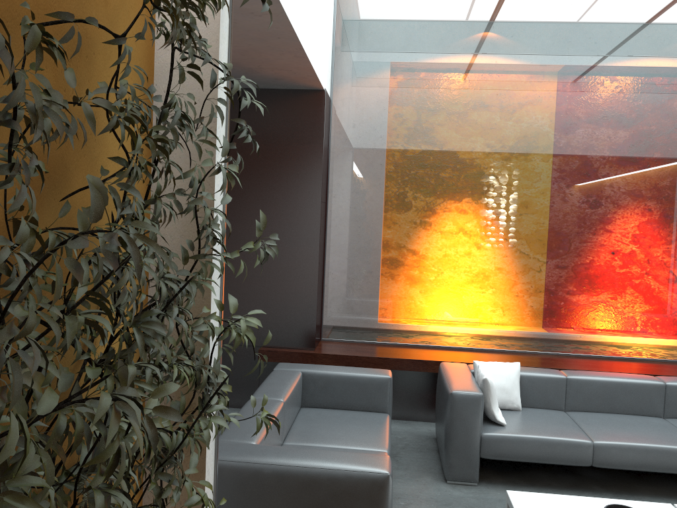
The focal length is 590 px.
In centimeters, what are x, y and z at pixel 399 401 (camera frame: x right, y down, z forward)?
(57, 137, 542)

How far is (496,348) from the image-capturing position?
5780 millimetres

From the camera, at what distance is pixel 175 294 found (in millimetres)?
1720

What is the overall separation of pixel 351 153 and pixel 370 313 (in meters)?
1.61

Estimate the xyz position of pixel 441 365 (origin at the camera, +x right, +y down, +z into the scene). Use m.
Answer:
(0.86, 0.93, 4.89)

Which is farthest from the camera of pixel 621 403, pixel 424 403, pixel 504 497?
pixel 424 403

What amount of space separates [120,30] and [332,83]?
13.2 ft

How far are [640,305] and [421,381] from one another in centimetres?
226

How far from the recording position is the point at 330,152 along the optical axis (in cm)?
584

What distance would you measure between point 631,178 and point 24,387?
5653 millimetres

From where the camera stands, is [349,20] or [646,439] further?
[349,20]

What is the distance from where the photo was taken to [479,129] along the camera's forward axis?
569cm

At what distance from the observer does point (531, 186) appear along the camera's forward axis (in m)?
5.68

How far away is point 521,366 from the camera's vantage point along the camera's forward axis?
5204 millimetres

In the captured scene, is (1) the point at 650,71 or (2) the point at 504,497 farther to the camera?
(1) the point at 650,71

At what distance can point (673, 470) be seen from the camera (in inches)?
156

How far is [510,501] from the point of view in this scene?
11.8 ft

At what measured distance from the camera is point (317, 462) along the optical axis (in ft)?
9.04

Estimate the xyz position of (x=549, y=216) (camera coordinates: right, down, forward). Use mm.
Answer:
(2039, -362, 5677)

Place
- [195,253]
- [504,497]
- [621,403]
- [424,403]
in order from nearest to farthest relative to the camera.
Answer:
[195,253], [504,497], [621,403], [424,403]

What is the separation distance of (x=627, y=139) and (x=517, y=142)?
39.9 inches

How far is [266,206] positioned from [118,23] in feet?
11.6

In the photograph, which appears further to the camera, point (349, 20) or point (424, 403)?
point (349, 20)
